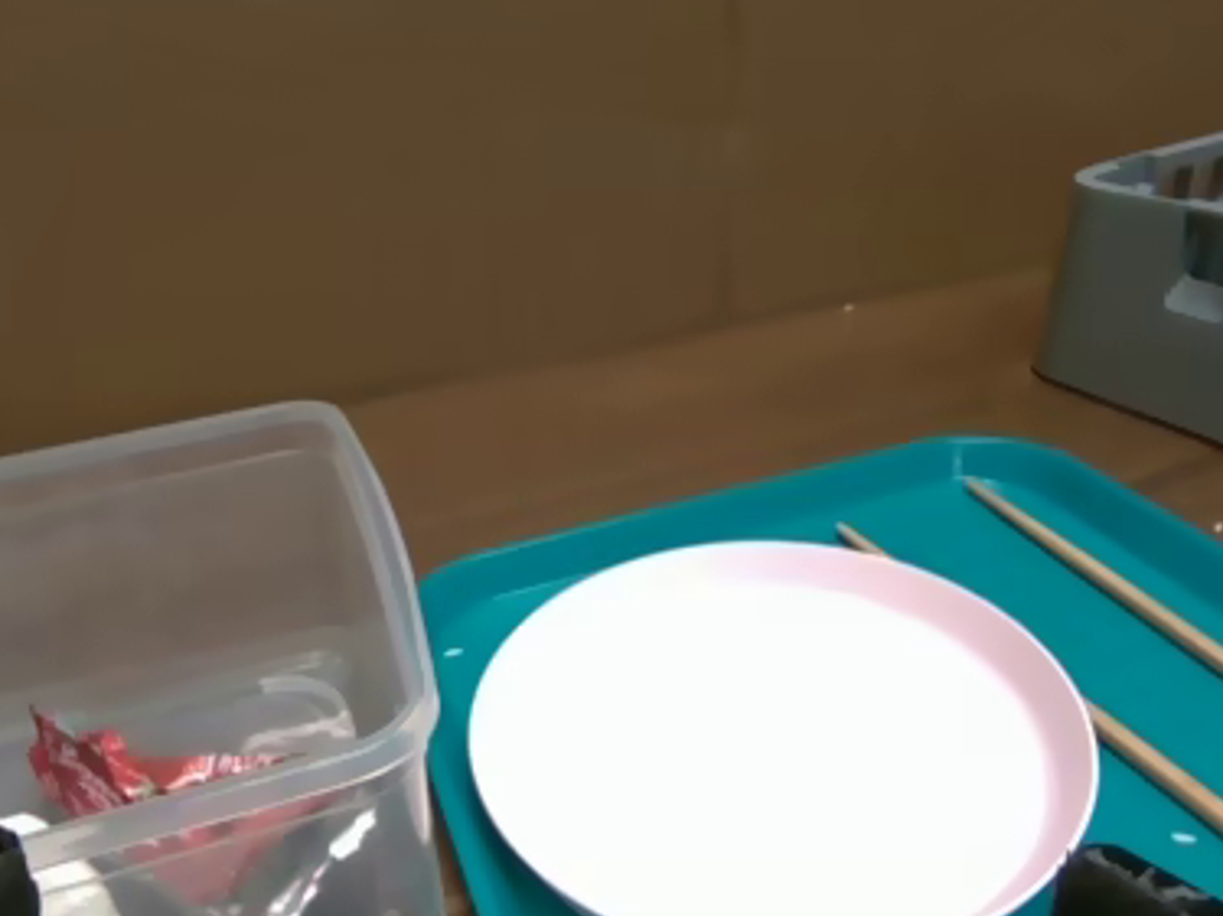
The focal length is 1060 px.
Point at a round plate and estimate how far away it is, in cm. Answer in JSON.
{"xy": [787, 738], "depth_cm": 34.1}
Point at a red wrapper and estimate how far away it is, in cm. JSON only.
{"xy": [92, 770], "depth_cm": 34.4}
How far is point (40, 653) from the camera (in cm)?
37.0
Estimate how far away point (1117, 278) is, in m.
0.504
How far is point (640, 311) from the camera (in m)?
0.645
